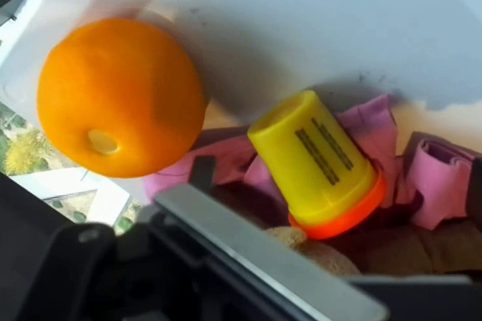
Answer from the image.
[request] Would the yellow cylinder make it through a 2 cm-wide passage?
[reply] No.
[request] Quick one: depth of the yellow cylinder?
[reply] 20.5 cm.
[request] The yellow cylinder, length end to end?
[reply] 6.4 cm.
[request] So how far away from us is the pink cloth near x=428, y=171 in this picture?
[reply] 21.8 cm.
